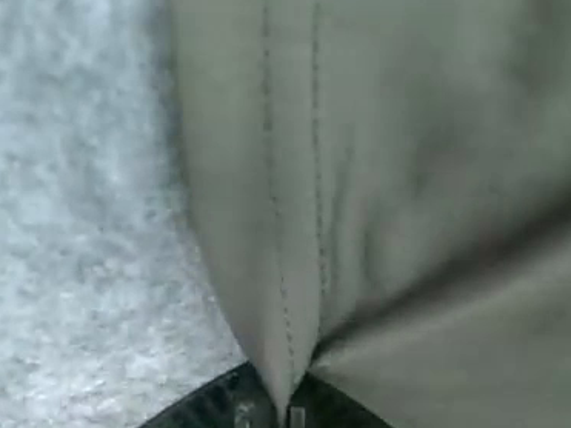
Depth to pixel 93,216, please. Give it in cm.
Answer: 10.5cm.
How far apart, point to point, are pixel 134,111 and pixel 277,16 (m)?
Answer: I get 0.025m.
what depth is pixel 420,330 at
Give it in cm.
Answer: The camera is 11.2cm from pixel 420,330.
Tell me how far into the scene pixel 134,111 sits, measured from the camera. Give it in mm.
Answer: 99mm, roughly.
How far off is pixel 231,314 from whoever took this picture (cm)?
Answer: Approximately 11.2cm.
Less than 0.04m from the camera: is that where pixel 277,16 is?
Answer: no
